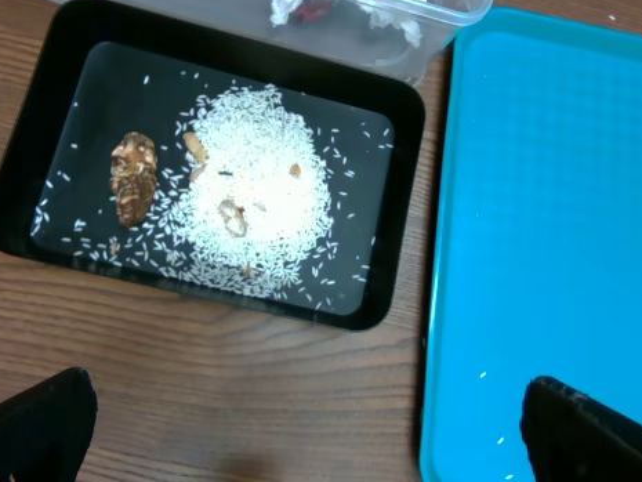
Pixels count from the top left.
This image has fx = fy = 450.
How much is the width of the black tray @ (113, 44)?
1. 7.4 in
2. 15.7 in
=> 1
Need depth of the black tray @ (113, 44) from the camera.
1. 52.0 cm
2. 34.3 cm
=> 2
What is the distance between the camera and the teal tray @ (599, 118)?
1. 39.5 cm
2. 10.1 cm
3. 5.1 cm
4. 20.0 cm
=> 1
